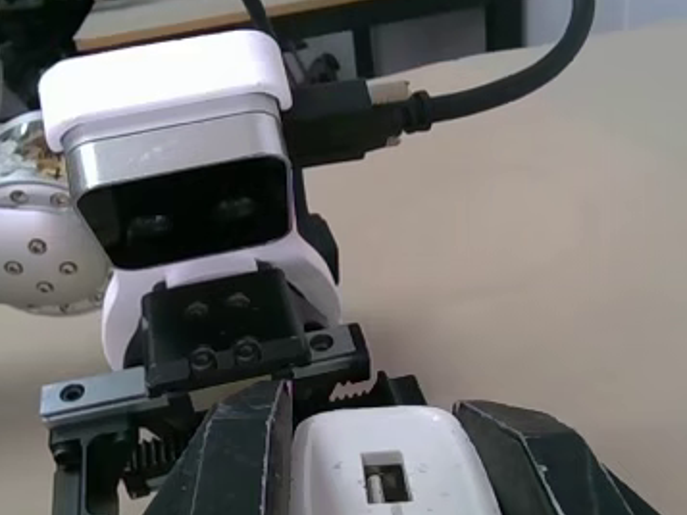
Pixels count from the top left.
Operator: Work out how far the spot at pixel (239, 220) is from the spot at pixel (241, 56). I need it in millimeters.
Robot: Roughly 35 millimeters
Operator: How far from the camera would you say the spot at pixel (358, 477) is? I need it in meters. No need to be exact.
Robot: Roughly 0.08 meters
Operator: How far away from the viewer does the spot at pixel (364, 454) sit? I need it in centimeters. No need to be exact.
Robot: Roughly 9 centimeters
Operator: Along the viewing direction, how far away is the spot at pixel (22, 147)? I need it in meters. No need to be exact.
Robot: Roughly 0.26 meters
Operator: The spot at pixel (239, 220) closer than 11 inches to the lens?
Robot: Yes
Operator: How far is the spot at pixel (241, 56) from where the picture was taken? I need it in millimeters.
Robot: Roughly 151 millimeters
